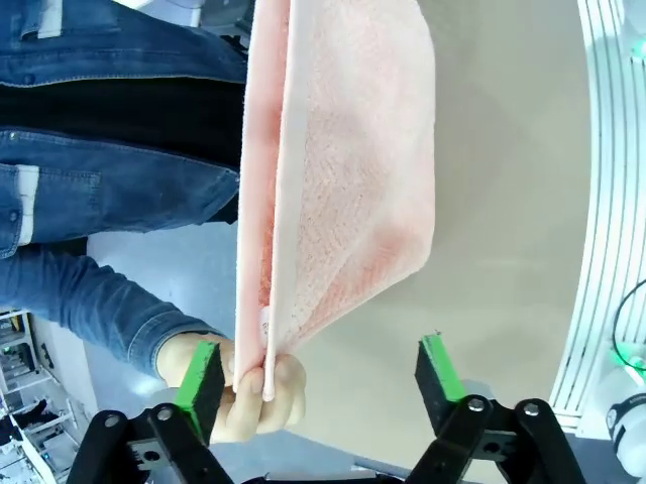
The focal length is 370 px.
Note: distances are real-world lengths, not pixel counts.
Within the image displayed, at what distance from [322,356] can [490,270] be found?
0.365 metres

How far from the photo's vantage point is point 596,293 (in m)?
0.591

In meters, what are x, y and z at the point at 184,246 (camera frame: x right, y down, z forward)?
(-0.814, -0.007, 2.067)

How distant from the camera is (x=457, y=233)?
574 millimetres

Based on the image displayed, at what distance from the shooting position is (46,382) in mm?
3628

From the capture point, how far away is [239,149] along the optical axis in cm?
64.6

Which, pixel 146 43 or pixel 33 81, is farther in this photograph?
pixel 146 43

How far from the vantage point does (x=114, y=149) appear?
0.443 m

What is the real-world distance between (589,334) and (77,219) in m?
0.942

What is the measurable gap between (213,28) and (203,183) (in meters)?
1.088

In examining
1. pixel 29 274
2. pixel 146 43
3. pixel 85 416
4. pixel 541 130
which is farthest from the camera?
pixel 85 416

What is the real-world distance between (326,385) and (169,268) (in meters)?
1.737

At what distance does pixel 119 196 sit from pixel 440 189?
501 mm

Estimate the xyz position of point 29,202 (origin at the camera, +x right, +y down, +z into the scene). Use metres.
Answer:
(-0.383, -0.060, 0.370)

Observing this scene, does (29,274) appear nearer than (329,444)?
Yes

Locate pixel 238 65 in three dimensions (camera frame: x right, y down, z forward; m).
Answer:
(-0.155, -0.341, 0.614)

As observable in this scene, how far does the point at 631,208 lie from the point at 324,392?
0.743 meters

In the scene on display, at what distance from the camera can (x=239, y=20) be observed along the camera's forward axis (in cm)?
120.7

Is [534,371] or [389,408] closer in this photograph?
[534,371]

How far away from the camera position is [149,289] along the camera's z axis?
7.476ft

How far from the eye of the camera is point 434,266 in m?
0.598

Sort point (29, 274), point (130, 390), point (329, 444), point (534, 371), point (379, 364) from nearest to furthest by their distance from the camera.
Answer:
point (29, 274)
point (534, 371)
point (379, 364)
point (329, 444)
point (130, 390)

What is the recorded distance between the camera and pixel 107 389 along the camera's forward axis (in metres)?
2.858
